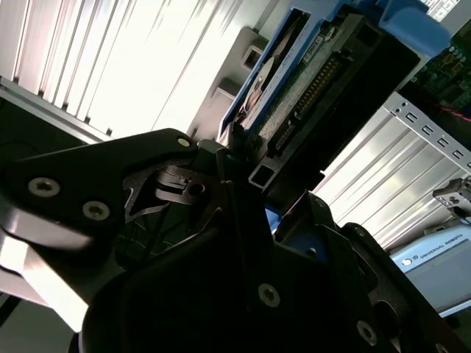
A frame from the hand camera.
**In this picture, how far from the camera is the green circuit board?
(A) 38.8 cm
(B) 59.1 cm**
A

